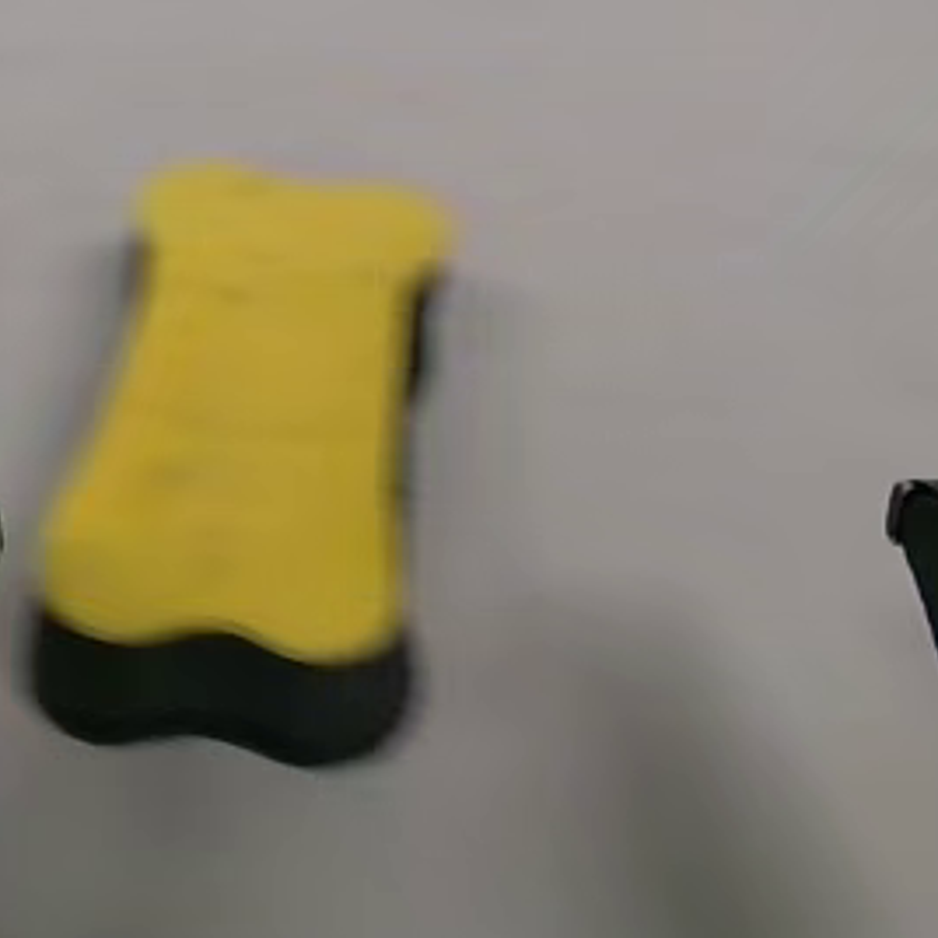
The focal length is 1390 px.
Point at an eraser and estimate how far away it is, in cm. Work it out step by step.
Location: (243, 453)
Edges: (79, 449), (406, 479)
Apparent span = √((406 − 79)² + (479 − 449)²) = 328 px
True span ≈ 3.1 cm
Depth = focal length × true span / apparent span = 1390 × 3.1 / 328 = 13.1 cm
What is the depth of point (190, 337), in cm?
14.3
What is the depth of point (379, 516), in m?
0.13
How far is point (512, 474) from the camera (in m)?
0.15
